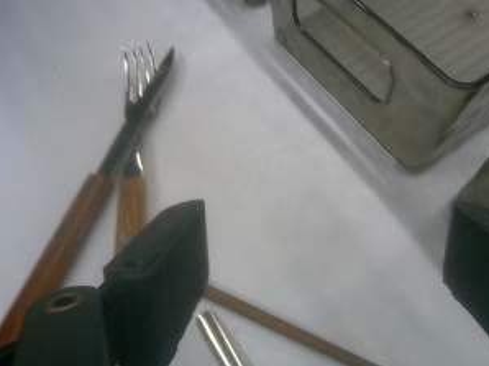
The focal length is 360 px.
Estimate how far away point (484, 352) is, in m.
0.17
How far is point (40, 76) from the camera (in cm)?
25.3
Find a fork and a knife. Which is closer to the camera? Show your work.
Fork: at (138, 61), depth ~ 25.7 cm
Knife: at (58, 258), depth ~ 18.4 cm
Compare the depths: 18.4 < 25.7
Answer: knife
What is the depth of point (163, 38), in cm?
26.5
